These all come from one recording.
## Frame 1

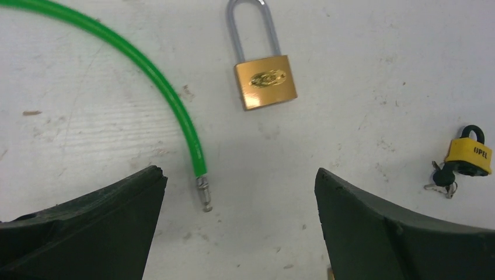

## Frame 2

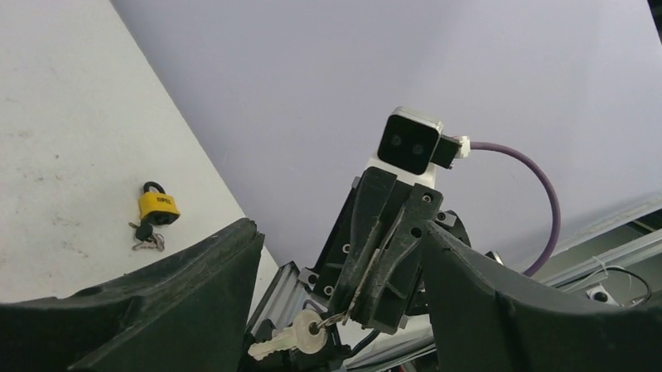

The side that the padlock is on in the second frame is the left.
